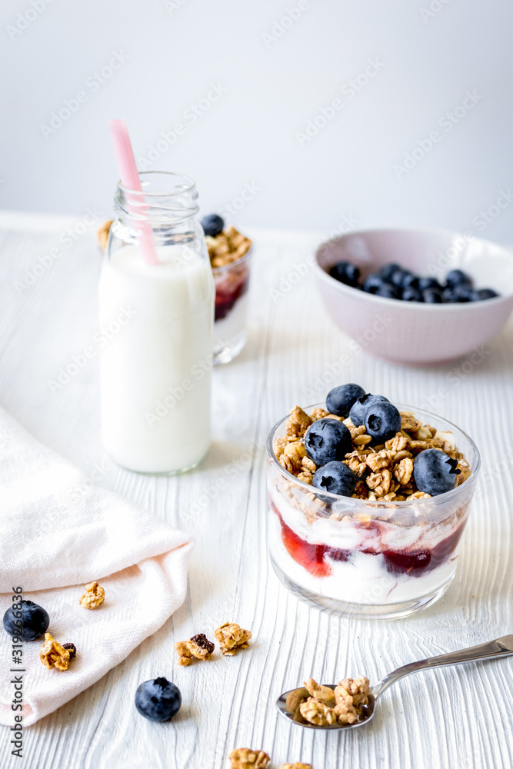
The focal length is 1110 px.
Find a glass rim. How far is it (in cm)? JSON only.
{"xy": [375, 501], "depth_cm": 42.2}
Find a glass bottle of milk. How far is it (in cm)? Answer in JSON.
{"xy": [157, 328], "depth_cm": 51.6}
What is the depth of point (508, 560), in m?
0.501
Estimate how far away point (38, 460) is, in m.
0.524
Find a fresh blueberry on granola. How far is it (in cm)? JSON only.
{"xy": [327, 441], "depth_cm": 44.9}
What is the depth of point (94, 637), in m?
0.443
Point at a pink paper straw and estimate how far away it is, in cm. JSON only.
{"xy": [131, 182], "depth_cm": 49.9}
